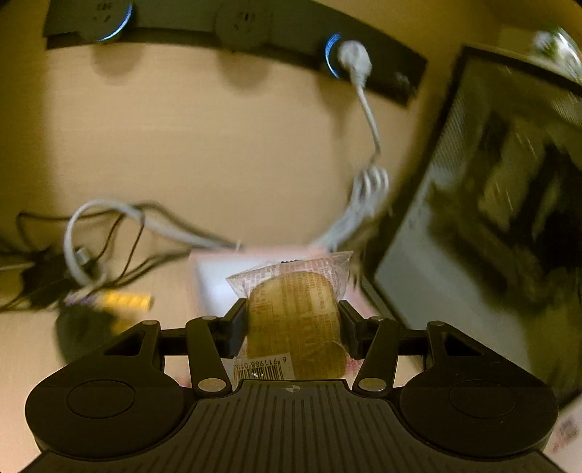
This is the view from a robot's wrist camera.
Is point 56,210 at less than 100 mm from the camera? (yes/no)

No.

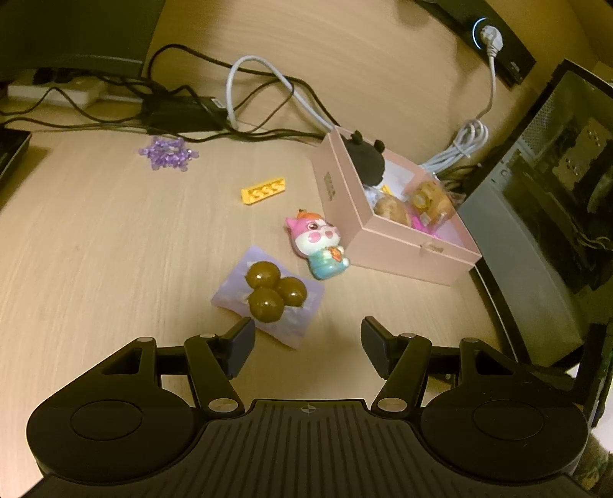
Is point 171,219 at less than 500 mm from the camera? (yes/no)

Yes.

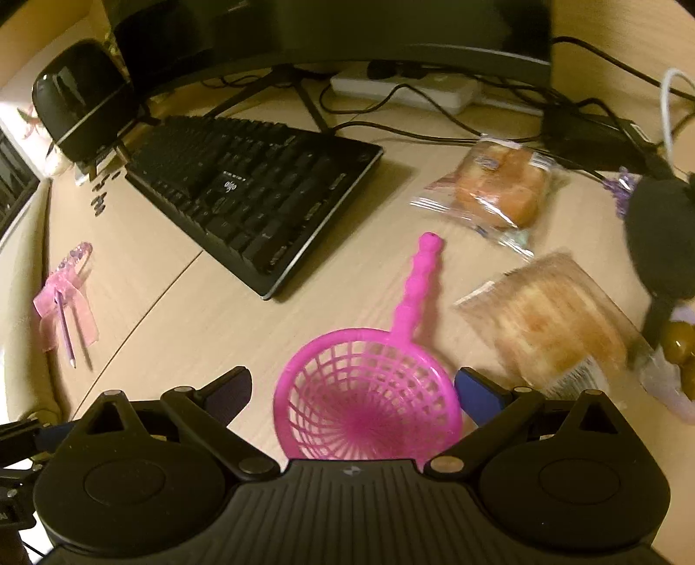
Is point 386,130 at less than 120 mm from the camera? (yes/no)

No.

